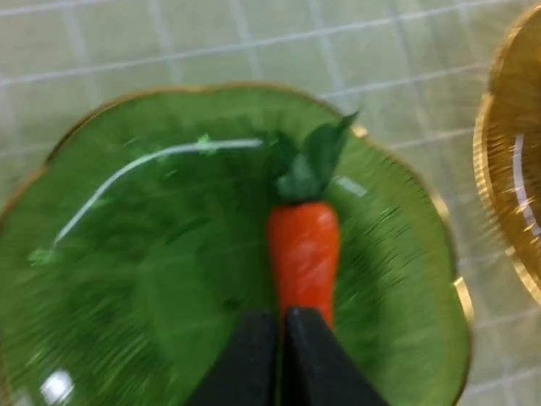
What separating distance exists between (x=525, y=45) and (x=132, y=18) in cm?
23.2

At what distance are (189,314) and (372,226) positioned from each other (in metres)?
0.118

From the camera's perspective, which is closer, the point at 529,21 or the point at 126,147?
the point at 126,147

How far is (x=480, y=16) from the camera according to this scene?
420 mm

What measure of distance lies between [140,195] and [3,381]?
0.113 m

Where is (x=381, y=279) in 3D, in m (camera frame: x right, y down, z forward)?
(0.066, 0.045, 0.385)

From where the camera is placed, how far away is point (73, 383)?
0.330 metres

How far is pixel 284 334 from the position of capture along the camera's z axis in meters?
0.106

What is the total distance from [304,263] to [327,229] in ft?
0.071

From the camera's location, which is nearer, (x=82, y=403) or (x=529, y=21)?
(x=82, y=403)

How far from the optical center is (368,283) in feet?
1.262

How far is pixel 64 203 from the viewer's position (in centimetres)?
32.1

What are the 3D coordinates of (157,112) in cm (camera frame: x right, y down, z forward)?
(-5.8, -4.6, 33.5)

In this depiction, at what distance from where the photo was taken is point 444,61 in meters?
0.412

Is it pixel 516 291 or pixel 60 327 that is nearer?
pixel 60 327

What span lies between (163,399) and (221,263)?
79 mm

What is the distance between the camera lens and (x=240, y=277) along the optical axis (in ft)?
1.217

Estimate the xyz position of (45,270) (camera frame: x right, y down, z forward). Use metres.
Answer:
(-0.111, 0.033, 0.322)

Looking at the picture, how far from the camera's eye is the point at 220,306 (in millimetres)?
368

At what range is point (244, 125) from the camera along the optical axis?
0.348 meters

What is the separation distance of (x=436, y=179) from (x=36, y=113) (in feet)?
0.781
